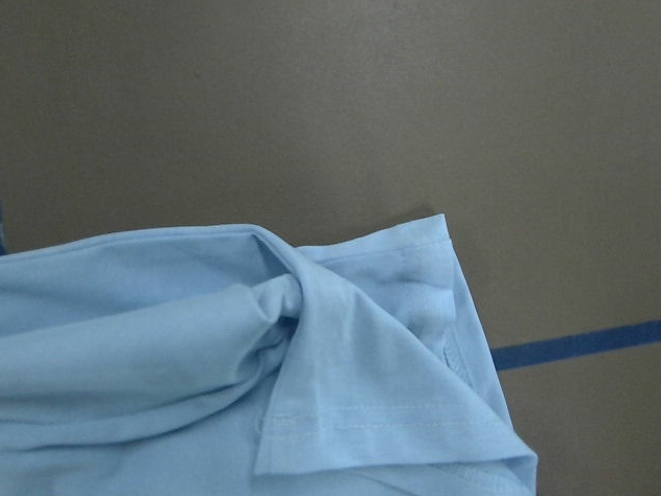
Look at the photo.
| depth reading for the spot at <394, 66> | 21.0 cm |
| the spot at <270, 142> depth | 20.3 cm |
| viewer distance to the spot at <619, 458> | 21.2 cm |
| estimated depth of the spot at <577, 139> | 21.7 cm |
